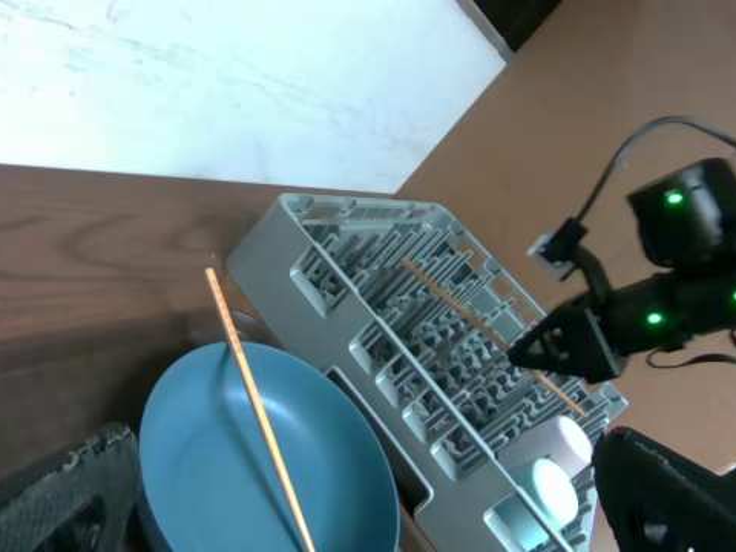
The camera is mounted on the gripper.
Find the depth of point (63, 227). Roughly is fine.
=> Approximately 17 in.
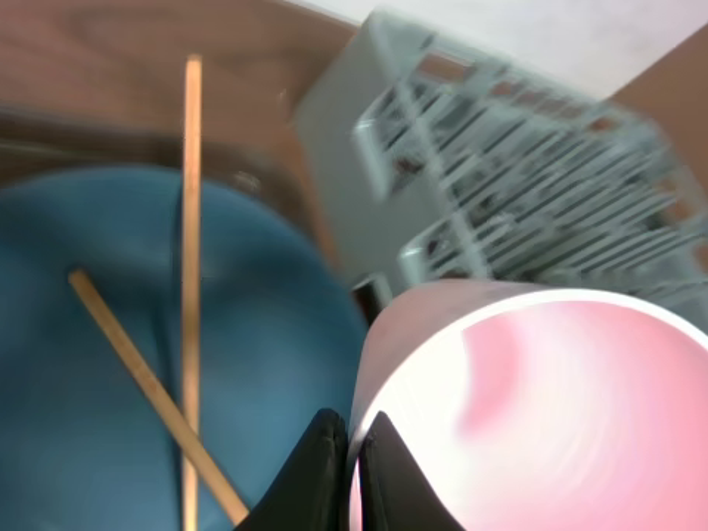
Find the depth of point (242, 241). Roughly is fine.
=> Approximately 10 in.
